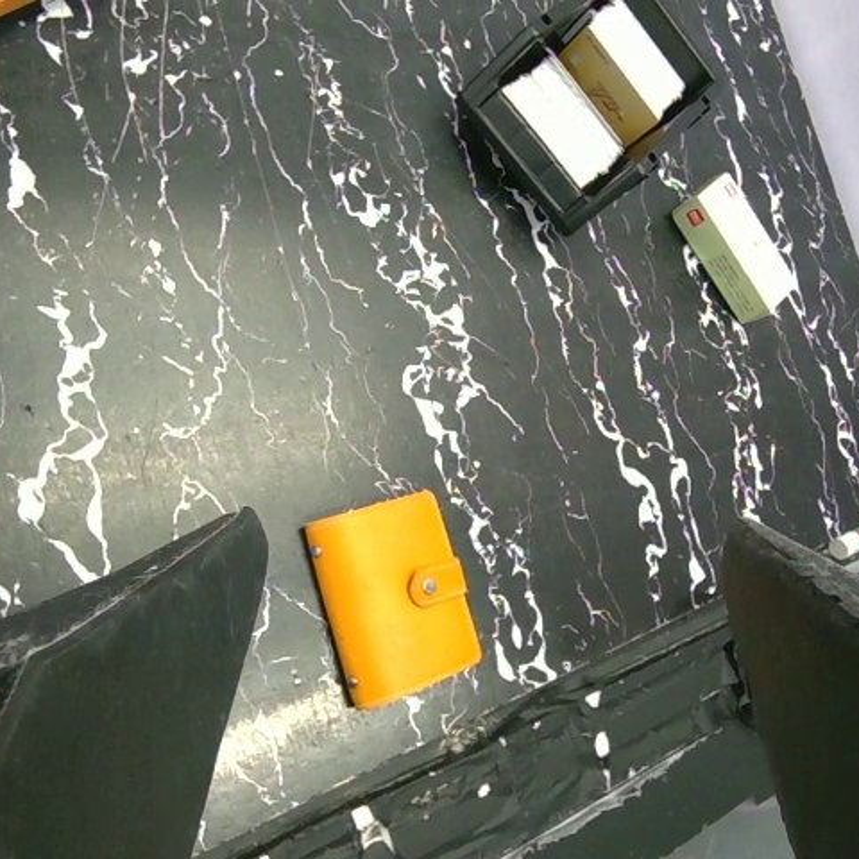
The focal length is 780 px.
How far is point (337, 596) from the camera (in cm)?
41.6
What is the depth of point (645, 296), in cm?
60.7
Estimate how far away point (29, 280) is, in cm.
38.1
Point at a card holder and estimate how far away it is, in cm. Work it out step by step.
Position in the image: (389, 573)
Endpoints: (369, 507), (422, 687)
Apparent size = sqrt((422 - 369)**2 + (687 - 507)**2) = 188 px
Real size ~ 10.3 cm
Distance = focal length * real size / apparent size = 780 * 10.3 / 188 = 42.7 cm
